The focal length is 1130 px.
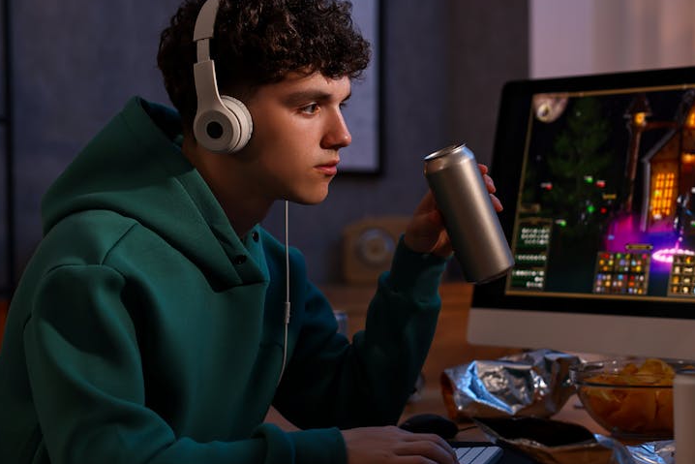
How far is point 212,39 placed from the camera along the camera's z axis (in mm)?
1233

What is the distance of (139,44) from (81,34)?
182 millimetres

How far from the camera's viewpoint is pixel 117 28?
143 inches

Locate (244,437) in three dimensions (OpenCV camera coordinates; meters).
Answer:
(-0.12, 0.24, 1.31)

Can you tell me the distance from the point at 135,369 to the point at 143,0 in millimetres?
2828

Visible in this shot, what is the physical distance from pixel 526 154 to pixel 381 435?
71cm

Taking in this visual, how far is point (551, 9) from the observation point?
11.6 ft

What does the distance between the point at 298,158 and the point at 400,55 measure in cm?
292

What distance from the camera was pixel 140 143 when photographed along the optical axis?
1201mm

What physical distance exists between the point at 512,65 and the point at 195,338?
2.87 metres

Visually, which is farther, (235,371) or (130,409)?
(235,371)

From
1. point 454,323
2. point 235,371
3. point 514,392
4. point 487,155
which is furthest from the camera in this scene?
point 487,155

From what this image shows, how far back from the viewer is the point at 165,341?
1093 mm

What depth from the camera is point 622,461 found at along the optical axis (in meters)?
0.93

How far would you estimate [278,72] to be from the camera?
1211mm

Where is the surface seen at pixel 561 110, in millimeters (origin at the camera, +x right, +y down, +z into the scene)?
(315, -178, 1656)

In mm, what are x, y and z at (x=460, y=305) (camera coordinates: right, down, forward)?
(329, 215, 3294)

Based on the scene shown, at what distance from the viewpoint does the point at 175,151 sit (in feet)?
3.97

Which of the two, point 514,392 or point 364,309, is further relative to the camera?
point 364,309

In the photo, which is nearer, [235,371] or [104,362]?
[104,362]

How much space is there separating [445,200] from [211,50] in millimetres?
301

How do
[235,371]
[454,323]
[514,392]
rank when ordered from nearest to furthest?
[235,371]
[514,392]
[454,323]

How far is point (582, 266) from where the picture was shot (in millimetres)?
1563
